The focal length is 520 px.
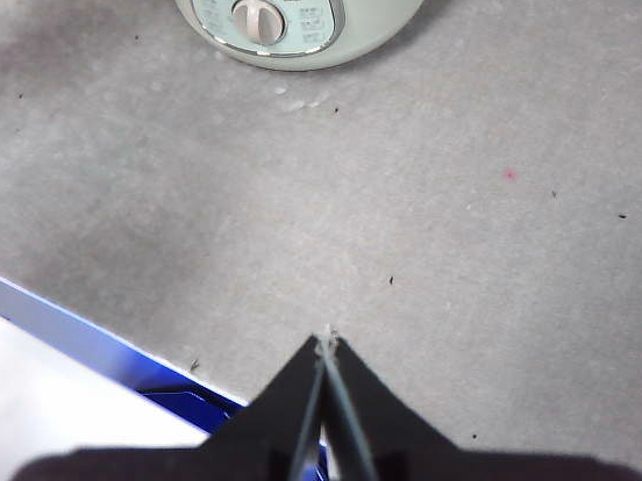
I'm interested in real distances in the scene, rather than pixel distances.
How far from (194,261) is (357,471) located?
13.95 inches

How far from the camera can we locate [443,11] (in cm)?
49.5

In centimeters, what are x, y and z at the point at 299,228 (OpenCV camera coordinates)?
(-1.8, -1.0, 42.7)

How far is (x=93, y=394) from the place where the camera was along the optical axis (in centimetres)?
39.6

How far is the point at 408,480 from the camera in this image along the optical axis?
0.059 metres

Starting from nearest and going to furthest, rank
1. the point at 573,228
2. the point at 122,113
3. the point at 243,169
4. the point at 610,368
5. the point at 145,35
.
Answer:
the point at 610,368 < the point at 573,228 < the point at 243,169 < the point at 122,113 < the point at 145,35

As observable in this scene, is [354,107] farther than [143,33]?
No

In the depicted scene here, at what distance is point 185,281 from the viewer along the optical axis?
418mm

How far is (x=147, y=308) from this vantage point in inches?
16.22

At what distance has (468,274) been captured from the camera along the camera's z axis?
1.308ft

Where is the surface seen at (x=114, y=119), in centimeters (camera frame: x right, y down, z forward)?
(-18.7, -11.0, 48.2)

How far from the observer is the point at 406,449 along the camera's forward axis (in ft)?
0.259

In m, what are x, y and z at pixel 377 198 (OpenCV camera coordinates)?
(0.047, -0.035, 0.431)

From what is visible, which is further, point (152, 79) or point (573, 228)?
point (152, 79)

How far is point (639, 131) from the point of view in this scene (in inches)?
16.88

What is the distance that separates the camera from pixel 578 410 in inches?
13.99

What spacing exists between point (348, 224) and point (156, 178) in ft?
0.563

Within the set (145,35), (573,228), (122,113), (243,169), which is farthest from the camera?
(145,35)

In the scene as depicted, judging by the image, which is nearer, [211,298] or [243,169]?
[211,298]

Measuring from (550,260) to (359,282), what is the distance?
0.145m

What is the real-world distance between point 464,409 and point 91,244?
0.319 meters

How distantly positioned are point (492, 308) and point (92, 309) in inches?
12.10

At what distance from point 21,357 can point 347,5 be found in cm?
36.7
